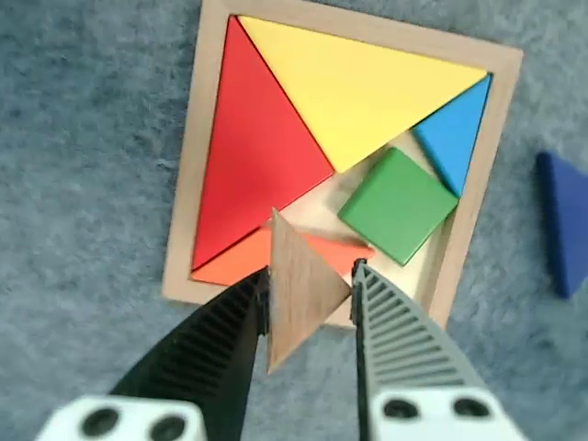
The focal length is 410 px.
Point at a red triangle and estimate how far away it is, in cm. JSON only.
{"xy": [252, 152], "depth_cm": 15.7}
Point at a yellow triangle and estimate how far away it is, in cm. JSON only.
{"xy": [357, 87], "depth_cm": 15.6}
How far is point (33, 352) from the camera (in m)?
0.177
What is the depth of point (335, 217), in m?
0.167
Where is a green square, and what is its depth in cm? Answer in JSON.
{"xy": [398, 205], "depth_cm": 16.5}
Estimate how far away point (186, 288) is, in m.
0.167
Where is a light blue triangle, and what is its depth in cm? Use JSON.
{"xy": [456, 133], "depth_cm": 16.3}
